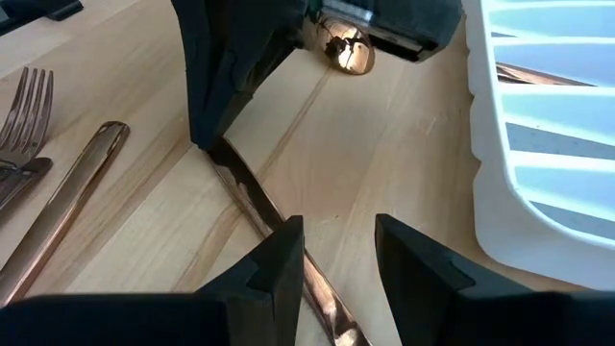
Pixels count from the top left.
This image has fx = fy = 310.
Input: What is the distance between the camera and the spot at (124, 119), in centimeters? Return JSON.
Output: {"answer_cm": 18.1}
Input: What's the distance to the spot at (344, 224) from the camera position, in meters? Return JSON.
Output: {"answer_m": 0.149}
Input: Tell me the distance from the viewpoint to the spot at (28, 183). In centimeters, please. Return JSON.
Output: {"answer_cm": 14.8}
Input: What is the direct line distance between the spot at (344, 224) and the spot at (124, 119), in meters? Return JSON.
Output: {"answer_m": 0.141}
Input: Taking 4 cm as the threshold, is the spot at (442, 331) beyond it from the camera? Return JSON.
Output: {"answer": true}
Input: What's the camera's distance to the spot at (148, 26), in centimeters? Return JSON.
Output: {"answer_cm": 24.6}
